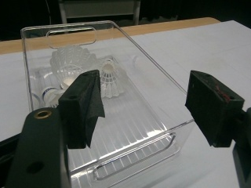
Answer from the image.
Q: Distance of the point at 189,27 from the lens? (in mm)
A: 532
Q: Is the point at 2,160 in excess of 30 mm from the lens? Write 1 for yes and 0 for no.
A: 1
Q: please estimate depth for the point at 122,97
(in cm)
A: 28.9
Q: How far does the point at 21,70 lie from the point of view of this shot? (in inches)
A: 12.7
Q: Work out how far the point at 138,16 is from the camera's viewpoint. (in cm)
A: 182.9
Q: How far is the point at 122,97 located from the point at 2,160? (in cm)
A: 22.8
